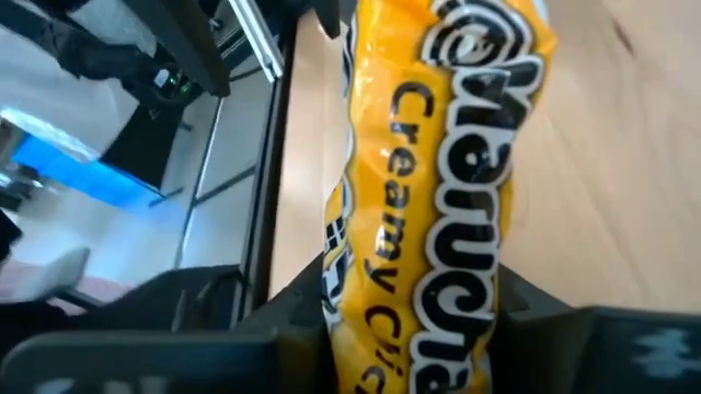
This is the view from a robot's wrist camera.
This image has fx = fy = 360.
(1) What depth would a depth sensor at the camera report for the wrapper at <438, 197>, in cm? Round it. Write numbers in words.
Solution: Six centimetres
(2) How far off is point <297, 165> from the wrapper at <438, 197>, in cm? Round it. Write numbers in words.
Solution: Twenty-four centimetres
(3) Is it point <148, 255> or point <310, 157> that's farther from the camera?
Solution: Point <148, 255>
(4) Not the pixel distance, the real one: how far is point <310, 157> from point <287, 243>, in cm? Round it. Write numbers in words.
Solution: Seven centimetres
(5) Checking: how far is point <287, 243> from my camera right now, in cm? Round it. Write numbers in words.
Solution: Twenty-five centimetres
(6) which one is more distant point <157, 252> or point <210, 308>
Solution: Point <157, 252>
